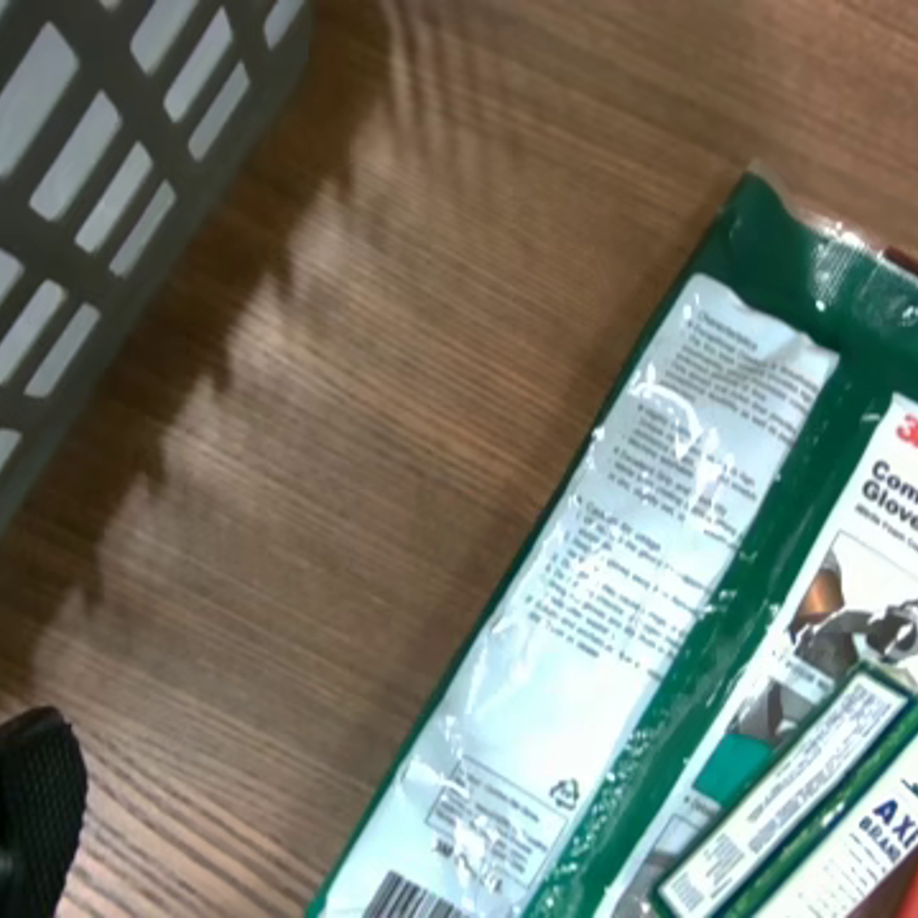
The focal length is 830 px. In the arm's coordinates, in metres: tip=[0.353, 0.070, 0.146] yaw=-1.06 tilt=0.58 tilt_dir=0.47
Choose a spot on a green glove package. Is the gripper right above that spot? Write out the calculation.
Green glove package: pixel (799, 506)
Spot straight below the gripper: (497, 640)
Gap right in the image ≈ 0.087 m
Gap up in the image ≈ 0.039 m
Image right, in the arm's axes = (cos(yaw), sin(yaw)) = (cos(-1.06), sin(-1.06)) = (0.489, -0.872)
Image up, in the arm's axes = (-sin(yaw), cos(yaw)) = (0.872, 0.489)
Move = gap right × image right + gap up × image up = 0.087 × (0.489, -0.872) + 0.039 × (0.872, 0.489) = (0.077, -0.057) m
Target = tip + move = (0.353, 0.070) + (0.077, -0.057) = (0.430, 0.013) m
Distance to move = √(0.077² + (-0.057)²) = 0.096 m
Lined up (within 0.02 m)? 0.096 ≥ 0.02, so no
